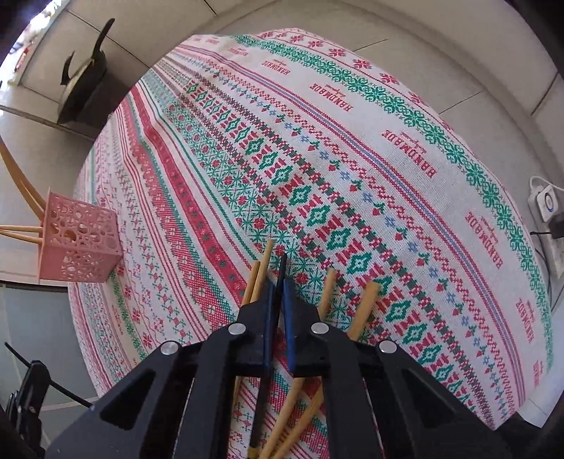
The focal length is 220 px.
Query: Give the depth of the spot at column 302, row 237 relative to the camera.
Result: Around 125mm.
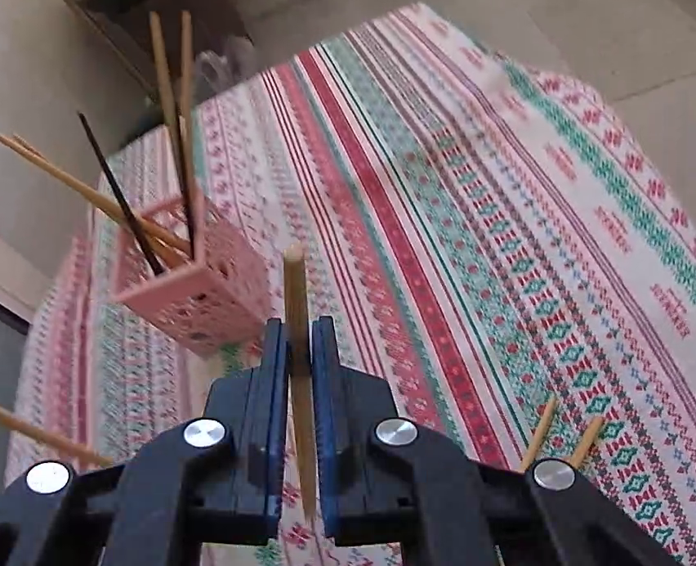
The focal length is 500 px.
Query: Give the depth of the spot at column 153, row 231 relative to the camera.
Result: Around 339mm.
